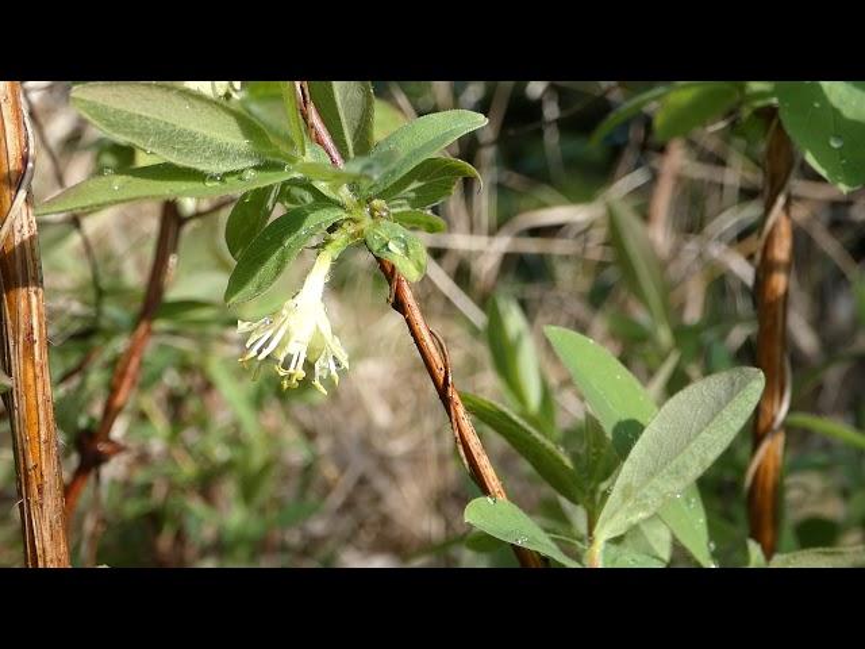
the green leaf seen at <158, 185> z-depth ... 208 mm
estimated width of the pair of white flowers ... 16 mm
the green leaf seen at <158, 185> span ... 34 mm
